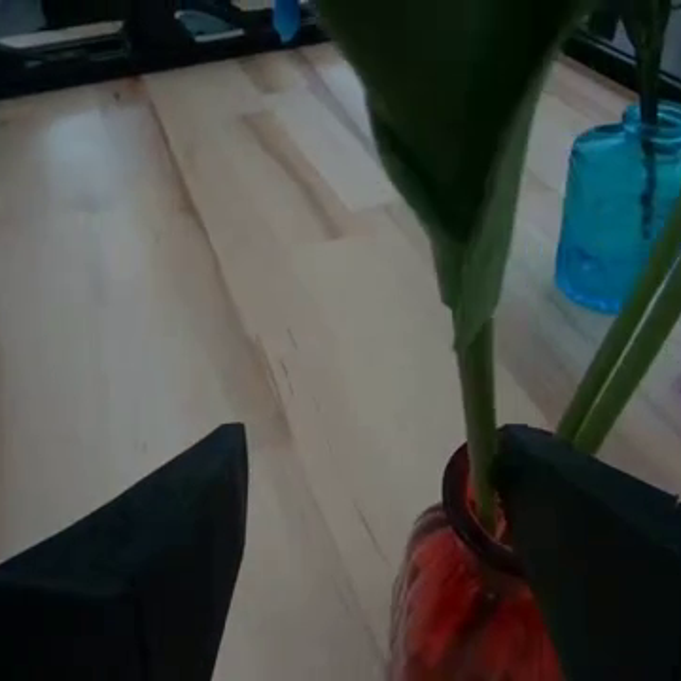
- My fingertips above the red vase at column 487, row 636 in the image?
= yes
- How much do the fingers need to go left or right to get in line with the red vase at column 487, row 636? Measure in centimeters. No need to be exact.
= 2 right
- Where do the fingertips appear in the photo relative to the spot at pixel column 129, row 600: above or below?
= above
